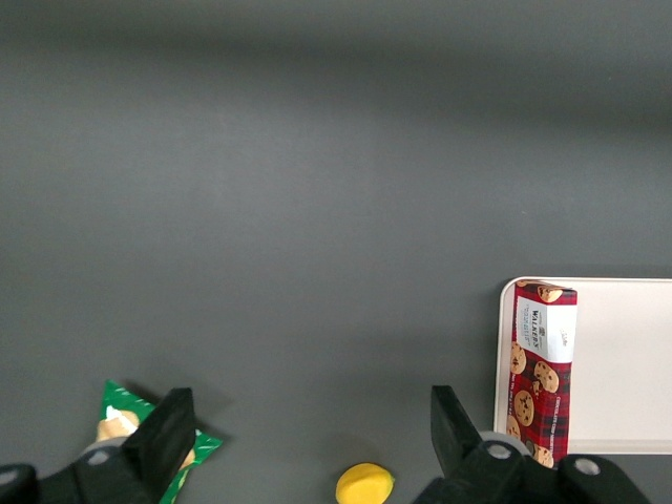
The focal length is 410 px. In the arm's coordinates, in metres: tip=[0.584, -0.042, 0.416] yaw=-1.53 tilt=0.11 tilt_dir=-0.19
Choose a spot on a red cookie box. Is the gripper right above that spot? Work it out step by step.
Red cookie box: pixel (544, 307)
Spot straight below the gripper: (320, 281)
Offset right in the picture ≈ 0.257 m
Offset up in the picture ≈ -0.025 m
Picture right, in the arm's axes = (cos(yaw), sin(yaw)) = (cos(-1.53), sin(-1.53)) = (0.041, -0.999)
Picture up, in the arm's axes = (-sin(yaw), cos(yaw)) = (0.999, 0.041)
Move = offset right · picture right + offset up · picture up = 0.257 · (0.041, -0.999) + (-0.025) · (0.999, 0.041) = (-0.014, -0.258) m
Goal = tip + move = (0.584, -0.042) + (-0.014, -0.258) = (0.570, -0.300) m
Distance to move = √((-0.014)² + (-0.258)²) = 0.258 m
Lined up (within 0.02 m)? 0.258 ≥ 0.02, so no
